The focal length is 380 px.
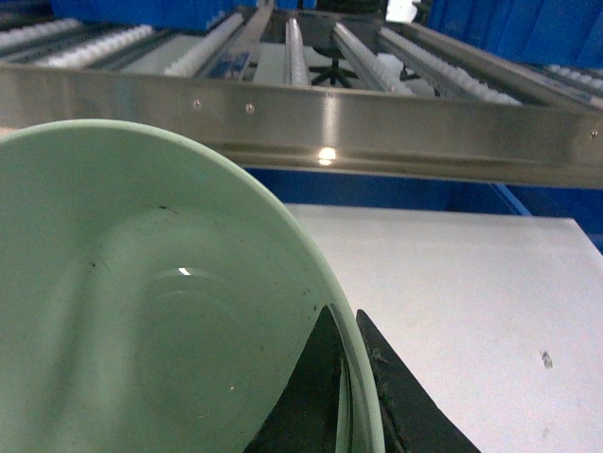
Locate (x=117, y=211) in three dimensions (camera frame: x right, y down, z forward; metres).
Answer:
(-0.052, -0.004, 0.109)

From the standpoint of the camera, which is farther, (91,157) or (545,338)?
(545,338)

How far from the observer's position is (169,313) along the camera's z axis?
115mm

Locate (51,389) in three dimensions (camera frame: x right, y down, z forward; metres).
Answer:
(-0.074, 0.049, 0.113)

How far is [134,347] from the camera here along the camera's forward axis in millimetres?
118

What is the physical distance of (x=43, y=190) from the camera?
3.51 inches

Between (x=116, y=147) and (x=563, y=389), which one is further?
(x=563, y=389)

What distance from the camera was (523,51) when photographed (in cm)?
91.8

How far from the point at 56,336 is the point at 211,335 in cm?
4.6

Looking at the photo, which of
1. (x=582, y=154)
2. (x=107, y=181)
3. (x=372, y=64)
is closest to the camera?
(x=107, y=181)

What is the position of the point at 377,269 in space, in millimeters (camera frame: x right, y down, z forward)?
(98, 55, 481)

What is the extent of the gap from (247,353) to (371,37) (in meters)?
1.33

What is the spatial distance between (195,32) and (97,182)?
3.036 feet

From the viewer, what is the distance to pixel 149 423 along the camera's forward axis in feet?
0.37

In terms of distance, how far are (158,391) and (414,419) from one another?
8.2 cm

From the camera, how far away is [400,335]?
410 mm

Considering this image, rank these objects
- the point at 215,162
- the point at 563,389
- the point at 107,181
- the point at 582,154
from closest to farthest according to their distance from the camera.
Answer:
the point at 215,162 → the point at 107,181 → the point at 563,389 → the point at 582,154

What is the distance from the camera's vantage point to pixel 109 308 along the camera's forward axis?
4.70 inches

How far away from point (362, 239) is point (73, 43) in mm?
707

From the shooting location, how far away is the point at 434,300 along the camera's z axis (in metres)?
0.45

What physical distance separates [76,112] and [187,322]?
409mm

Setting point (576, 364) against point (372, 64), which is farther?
point (372, 64)

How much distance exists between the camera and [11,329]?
0.343 feet
